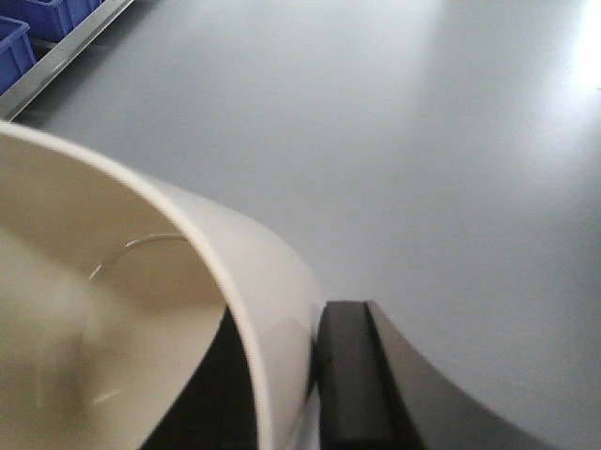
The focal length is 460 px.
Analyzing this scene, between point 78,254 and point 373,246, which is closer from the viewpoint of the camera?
point 78,254

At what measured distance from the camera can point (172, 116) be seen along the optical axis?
5.839 ft

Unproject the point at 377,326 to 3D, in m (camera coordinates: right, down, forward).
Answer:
(0.017, 0.027, 0.106)

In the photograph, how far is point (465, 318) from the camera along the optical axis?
1142 millimetres

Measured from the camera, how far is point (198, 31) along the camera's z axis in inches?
85.46

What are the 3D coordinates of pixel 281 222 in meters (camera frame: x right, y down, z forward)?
(-0.060, 0.046, 1.397)

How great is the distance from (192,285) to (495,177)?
4.565ft

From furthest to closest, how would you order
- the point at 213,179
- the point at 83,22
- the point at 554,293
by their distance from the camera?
the point at 83,22
the point at 213,179
the point at 554,293

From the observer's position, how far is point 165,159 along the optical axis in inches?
64.02

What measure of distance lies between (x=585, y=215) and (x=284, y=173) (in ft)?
2.880

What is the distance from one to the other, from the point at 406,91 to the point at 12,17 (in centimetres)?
148.8

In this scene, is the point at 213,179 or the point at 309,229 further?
the point at 213,179

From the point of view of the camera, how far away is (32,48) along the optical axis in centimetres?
179.8

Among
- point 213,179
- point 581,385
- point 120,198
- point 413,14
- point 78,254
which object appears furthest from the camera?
point 413,14

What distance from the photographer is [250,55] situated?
1.996 m

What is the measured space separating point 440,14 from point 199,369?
222.7 centimetres

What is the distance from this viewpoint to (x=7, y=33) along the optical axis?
159.7 cm

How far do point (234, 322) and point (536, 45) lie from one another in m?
2.055

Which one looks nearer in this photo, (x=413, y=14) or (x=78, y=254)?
(x=78, y=254)

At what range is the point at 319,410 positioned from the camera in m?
0.086

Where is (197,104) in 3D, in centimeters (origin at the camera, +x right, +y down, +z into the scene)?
(-40.1, -40.0, 181.1)

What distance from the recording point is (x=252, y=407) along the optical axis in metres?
0.080

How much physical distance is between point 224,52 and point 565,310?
5.303ft
